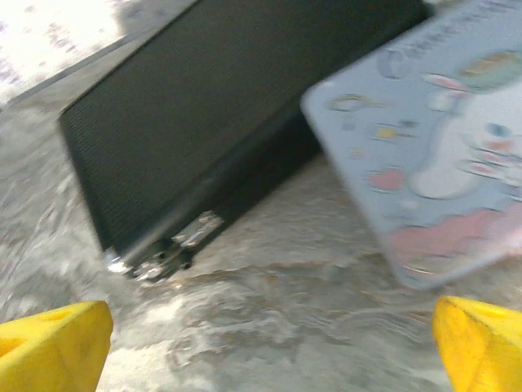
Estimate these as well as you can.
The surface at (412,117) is 7.2 centimetres above the table.
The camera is 22.9 centimetres above the table.
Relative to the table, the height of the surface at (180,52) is 6.5 centimetres.
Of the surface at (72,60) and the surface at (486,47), the surface at (486,47) is higher.
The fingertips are 13.6 centimetres off the table.
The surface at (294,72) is 6.5 centimetres above the table.
